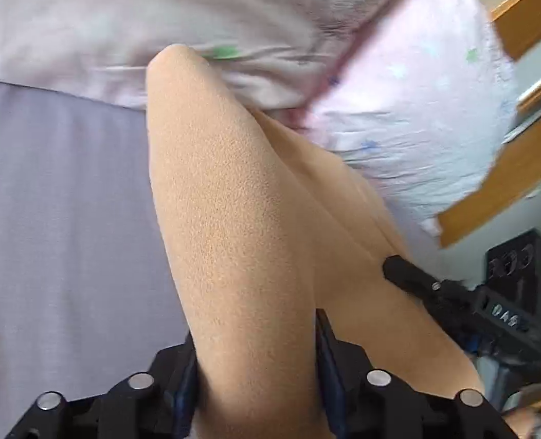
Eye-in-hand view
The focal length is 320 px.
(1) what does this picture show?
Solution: a close-up of a tan piece of fabric hanging in front of black gripper fingers, with a purplish-grey sheet and some pale patterned fabric behind it.
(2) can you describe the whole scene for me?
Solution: a bunched-up tan cloth fills the middle of the view, with dark gripper parts along the bottom and right side. behind it is a flat purplish-grey sheet with pale, shiny patterned fabric along the top. a blurry brown edge, maybe wood, shows in the upper right.
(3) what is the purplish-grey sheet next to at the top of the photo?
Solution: pale patterned fabric
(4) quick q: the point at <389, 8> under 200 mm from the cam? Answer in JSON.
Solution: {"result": false}
